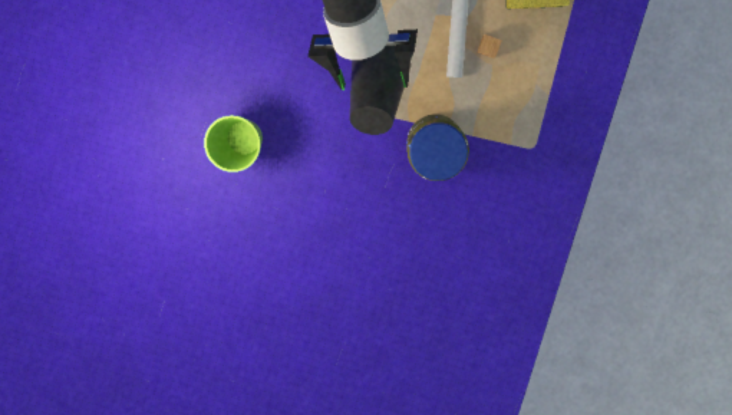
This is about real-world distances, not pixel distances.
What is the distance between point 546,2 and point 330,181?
0.434 meters

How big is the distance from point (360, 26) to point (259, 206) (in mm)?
484

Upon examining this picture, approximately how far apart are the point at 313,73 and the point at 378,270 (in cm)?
33.6

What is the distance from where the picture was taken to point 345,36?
3.429 feet

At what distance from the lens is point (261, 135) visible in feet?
4.601

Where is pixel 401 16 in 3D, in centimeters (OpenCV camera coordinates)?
(5.5, -29.8, 137.3)

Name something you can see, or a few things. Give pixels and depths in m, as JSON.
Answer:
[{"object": "cup", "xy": [375, 92], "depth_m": 1.128}, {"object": "jar", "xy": [437, 148], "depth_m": 1.256}]

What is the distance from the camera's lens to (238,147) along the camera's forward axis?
141.5 centimetres

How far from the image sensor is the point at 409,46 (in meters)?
1.078

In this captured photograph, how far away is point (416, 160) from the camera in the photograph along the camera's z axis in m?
1.260

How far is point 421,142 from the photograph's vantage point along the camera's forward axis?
125.6 cm

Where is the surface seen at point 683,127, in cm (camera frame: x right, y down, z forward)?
(81.2, -20.6, 225.5)

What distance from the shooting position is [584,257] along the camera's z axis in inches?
91.47

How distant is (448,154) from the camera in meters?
1.257

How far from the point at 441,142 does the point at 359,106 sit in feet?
0.584
